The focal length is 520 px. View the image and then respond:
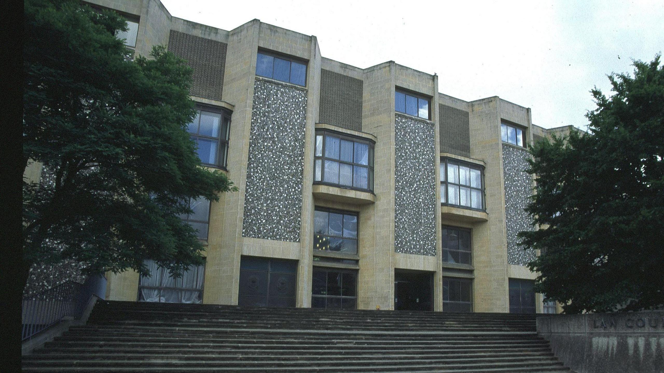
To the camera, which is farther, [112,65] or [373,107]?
[373,107]

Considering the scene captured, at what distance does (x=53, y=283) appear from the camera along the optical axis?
1822 cm

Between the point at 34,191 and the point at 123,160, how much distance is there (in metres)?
2.33

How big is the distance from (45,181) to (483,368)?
16.9 m

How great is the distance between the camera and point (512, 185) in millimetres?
33250

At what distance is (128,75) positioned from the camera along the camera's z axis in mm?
13516

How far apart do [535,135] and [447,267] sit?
12287 mm

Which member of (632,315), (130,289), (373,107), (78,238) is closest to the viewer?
(78,238)

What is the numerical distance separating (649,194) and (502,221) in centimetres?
1501

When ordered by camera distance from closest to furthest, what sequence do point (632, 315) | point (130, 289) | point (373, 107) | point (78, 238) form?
point (78, 238) < point (632, 315) < point (130, 289) < point (373, 107)

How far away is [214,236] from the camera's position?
23.3 meters

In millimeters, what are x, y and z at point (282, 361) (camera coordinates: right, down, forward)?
(-1315, 4628, 13734)

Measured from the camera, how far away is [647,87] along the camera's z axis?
16.5 m

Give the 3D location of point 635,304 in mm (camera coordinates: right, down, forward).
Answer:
(9691, 3772, 16547)

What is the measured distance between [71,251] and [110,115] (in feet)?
11.3

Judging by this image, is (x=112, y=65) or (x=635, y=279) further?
(x=635, y=279)

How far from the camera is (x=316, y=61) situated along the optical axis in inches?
1054

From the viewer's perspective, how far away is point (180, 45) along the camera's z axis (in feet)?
82.0

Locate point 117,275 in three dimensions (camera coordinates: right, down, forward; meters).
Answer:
(-8.55, 3.53, 20.66)

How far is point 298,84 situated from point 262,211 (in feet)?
22.4

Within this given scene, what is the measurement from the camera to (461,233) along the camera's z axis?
3212 cm

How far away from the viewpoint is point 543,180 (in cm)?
1966
